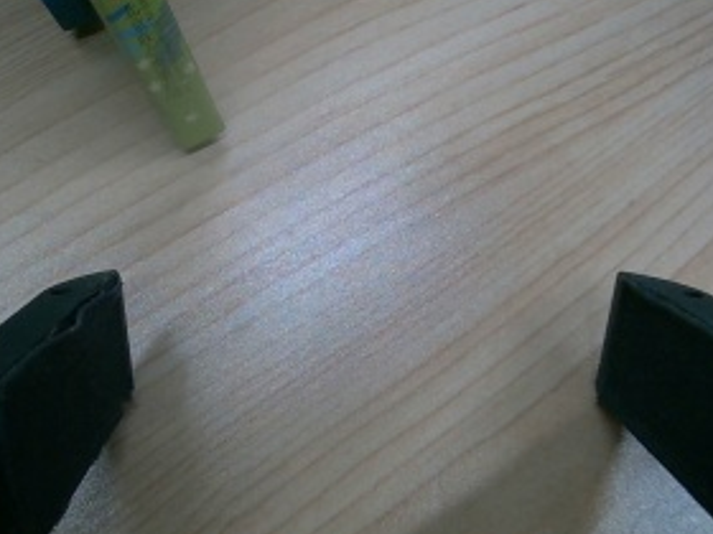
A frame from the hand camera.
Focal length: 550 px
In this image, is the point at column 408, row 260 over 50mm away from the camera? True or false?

True

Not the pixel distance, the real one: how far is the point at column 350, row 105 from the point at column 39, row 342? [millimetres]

88

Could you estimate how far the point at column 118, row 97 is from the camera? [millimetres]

125

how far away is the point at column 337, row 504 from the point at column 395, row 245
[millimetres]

50

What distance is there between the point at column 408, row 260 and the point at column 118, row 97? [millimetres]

78

